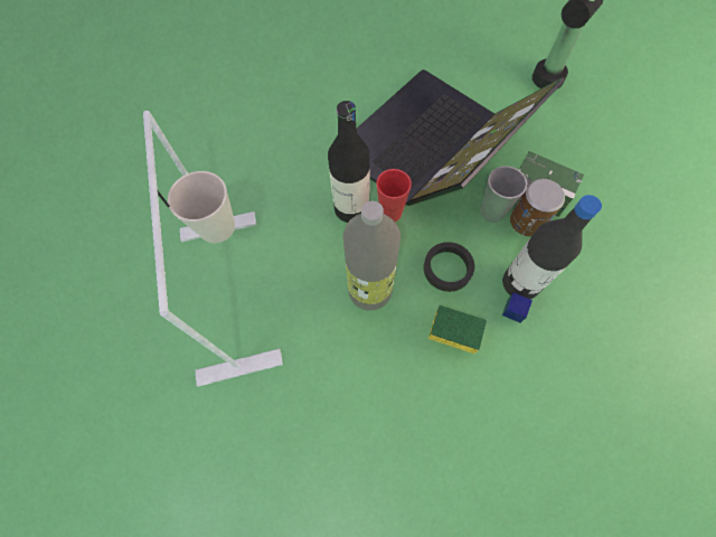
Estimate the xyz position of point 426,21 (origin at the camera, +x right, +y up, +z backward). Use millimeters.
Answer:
(183, 657, -1195)

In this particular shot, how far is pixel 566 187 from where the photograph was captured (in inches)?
35.39

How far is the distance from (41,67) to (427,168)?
1.022 meters

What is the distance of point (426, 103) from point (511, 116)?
237 mm

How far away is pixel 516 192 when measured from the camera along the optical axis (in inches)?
35.43

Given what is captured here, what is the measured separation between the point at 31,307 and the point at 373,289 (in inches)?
27.18

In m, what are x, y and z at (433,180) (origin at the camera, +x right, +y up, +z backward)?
(0.159, 0.185, -0.948)

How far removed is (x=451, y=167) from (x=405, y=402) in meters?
0.479

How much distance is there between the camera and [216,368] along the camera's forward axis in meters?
0.831

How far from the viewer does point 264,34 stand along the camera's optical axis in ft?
3.894

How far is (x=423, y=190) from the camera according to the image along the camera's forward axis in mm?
940

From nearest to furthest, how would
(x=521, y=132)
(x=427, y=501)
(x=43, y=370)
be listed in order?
(x=427, y=501)
(x=43, y=370)
(x=521, y=132)

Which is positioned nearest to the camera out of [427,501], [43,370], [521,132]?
[427,501]

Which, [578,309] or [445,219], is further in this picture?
[445,219]

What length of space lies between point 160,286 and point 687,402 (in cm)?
89.7

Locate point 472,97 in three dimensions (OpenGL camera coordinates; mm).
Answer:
(278, 414, -1090)

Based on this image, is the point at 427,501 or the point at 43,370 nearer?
the point at 427,501

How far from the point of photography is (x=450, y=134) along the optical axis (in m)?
1.032

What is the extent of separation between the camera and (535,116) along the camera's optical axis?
3.492 ft

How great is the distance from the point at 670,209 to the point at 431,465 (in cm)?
74.0

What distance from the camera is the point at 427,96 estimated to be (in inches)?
42.46

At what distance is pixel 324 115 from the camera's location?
1.076 meters

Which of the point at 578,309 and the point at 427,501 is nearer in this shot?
the point at 427,501
